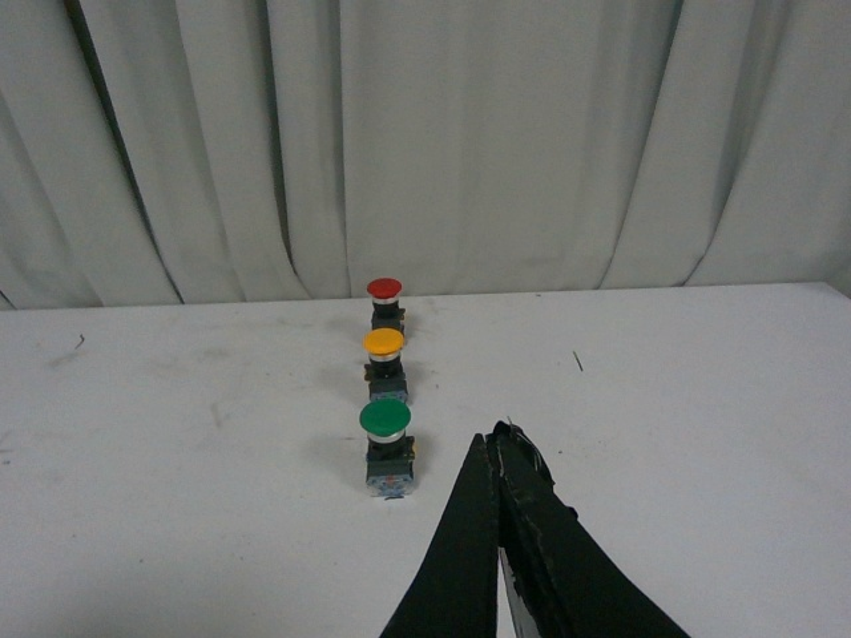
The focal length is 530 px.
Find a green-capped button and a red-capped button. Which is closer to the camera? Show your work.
Green-capped button: at (386, 418), depth ≈ 39.0 cm
Red-capped button: at (382, 289), depth ≈ 57.1 cm
Comparison: 39.0 < 57.1
Closer: green-capped button
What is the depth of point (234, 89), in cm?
53.0
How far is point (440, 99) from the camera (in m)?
0.551
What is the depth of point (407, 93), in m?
0.546
